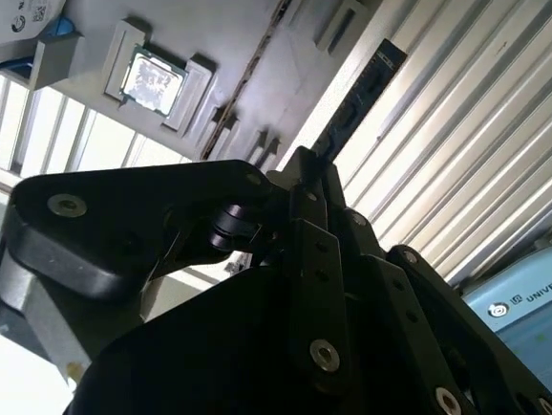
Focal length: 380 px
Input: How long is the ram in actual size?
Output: 1.9 in.
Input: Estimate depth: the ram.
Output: 5.3 in.
